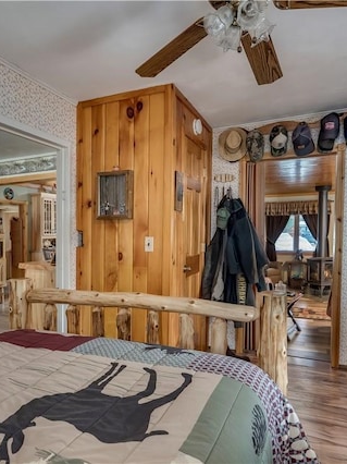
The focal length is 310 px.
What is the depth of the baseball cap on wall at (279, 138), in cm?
305.9
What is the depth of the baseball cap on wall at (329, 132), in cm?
285.2
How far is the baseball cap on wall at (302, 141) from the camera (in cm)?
296.7
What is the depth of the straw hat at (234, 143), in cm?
326.6
